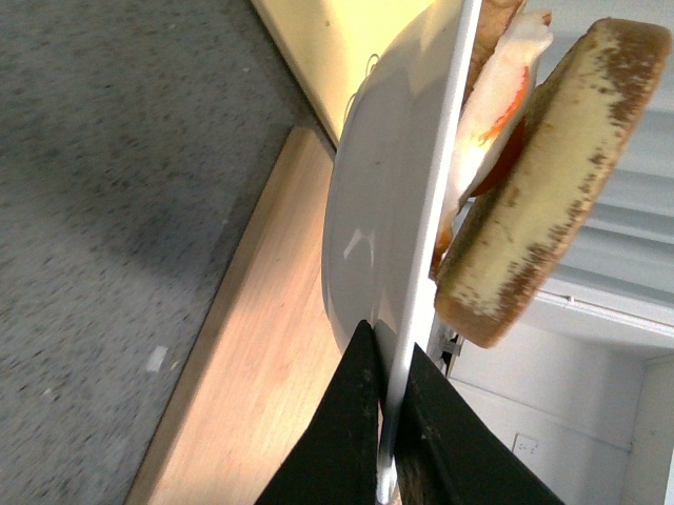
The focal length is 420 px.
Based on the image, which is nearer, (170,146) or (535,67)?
(535,67)

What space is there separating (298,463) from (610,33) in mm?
117

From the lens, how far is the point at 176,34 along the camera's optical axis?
0.580 ft

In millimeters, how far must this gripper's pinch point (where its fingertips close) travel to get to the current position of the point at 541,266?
47

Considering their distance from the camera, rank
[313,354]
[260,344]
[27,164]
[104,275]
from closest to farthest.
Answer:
[27,164], [104,275], [260,344], [313,354]

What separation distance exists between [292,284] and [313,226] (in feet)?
0.144

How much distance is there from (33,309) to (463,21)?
164 millimetres

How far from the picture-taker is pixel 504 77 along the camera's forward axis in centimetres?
10.4

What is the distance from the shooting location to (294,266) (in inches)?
11.46

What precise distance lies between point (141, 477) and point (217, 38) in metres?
0.223

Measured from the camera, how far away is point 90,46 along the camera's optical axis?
14.6 cm

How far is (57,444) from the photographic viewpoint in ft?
0.562

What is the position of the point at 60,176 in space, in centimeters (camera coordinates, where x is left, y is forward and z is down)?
(9.7, 14.7, -2.9)

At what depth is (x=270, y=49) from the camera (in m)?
0.233

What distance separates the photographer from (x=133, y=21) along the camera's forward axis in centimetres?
15.9

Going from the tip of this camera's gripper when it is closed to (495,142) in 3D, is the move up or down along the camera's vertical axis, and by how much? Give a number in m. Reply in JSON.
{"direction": "up", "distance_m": 0.051}

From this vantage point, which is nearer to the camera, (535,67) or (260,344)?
(535,67)

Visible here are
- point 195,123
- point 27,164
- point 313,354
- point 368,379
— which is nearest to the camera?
point 368,379

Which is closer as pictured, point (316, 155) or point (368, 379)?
point (368, 379)

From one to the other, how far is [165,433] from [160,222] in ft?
0.371

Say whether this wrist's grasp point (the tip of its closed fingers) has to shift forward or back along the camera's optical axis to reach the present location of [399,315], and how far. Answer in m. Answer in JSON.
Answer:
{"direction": "back", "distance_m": 0.023}

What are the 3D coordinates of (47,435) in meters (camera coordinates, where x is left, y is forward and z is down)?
(0.115, 0.166, 0.071)

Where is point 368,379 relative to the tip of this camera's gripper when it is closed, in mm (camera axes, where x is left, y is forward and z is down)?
(3, -25, 1)

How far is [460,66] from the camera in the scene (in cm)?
7.2

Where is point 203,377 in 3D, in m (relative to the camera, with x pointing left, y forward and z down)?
(0.072, 0.228, 0.065)

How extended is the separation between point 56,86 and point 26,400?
0.114 meters

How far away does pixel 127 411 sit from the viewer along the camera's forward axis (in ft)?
0.657
